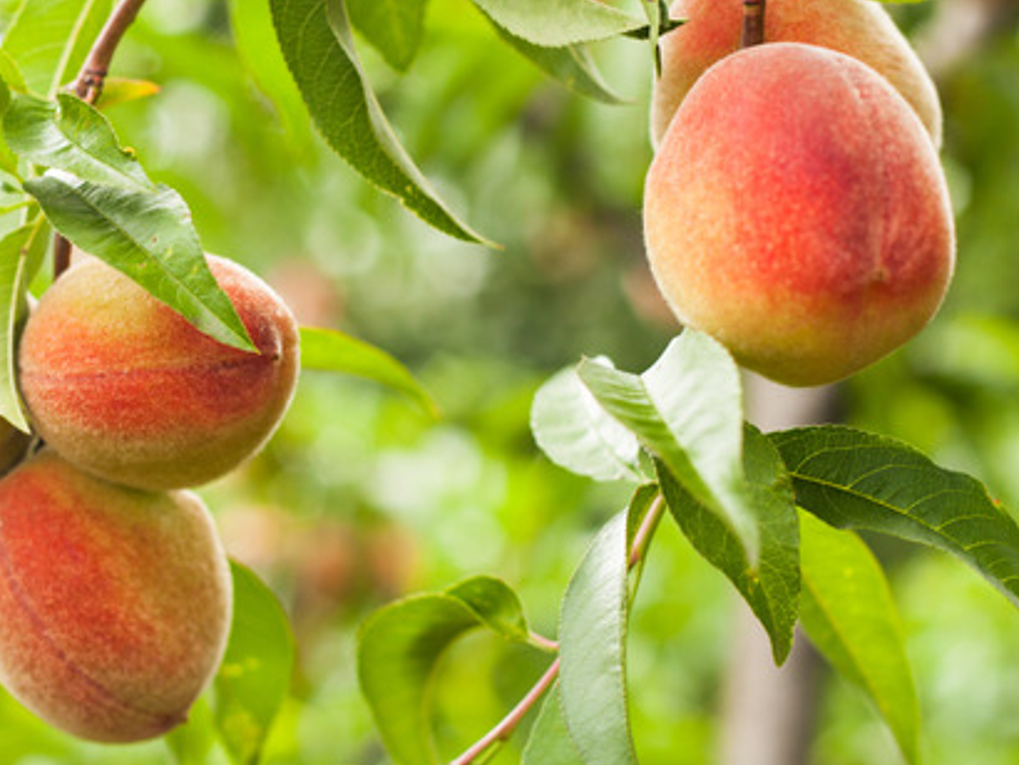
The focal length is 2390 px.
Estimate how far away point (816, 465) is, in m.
0.478
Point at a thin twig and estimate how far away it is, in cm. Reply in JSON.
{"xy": [550, 669], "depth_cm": 51.6}
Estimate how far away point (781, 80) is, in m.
0.459
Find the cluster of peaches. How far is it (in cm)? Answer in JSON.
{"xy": [70, 502], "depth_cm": 54.7}
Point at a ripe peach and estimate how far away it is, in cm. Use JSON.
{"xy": [799, 214], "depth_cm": 44.9}
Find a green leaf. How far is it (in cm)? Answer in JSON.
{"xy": [938, 522], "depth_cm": 45.8}
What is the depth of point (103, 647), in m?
0.542
